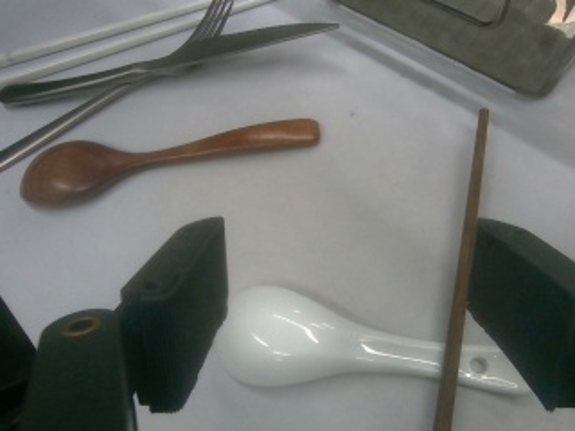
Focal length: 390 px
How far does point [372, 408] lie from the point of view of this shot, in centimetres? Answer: 16.0 centimetres
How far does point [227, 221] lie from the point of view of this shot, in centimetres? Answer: 20.8 centimetres
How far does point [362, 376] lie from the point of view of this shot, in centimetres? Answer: 16.6 centimetres
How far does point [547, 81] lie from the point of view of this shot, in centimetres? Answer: 18.2 centimetres
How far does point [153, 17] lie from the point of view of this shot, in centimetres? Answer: 27.9 centimetres
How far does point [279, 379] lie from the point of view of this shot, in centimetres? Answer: 16.6 centimetres
